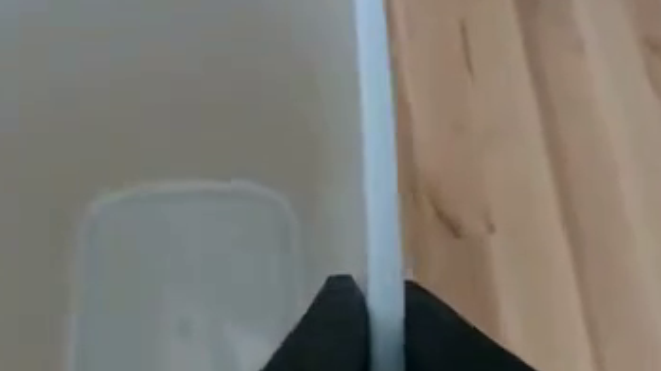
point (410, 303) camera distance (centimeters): 9.3
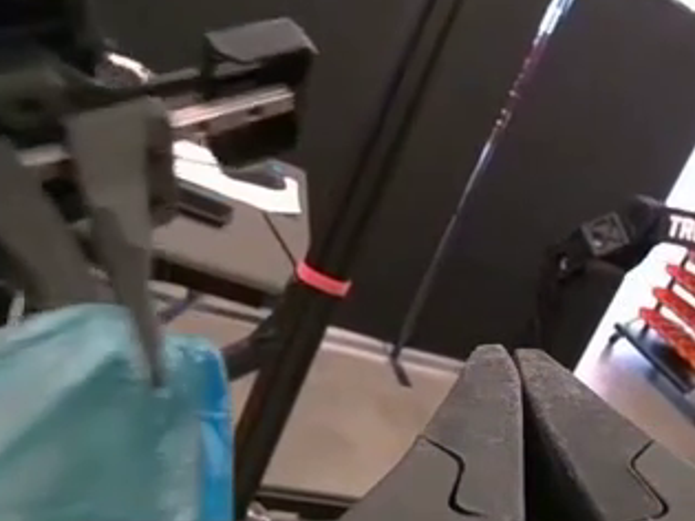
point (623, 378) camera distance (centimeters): 374.5
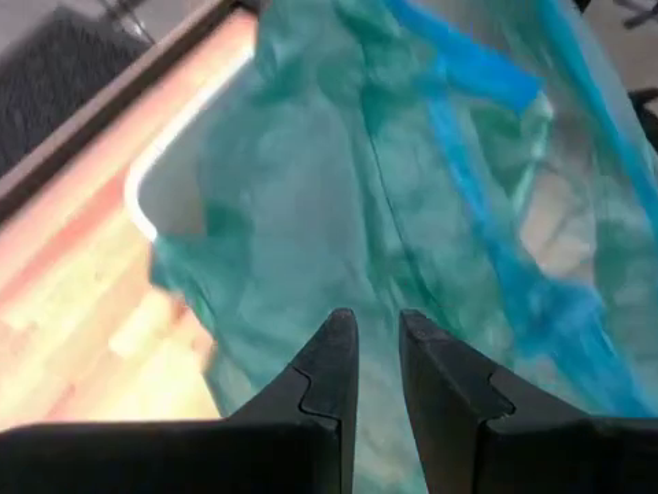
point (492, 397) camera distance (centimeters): 6.2
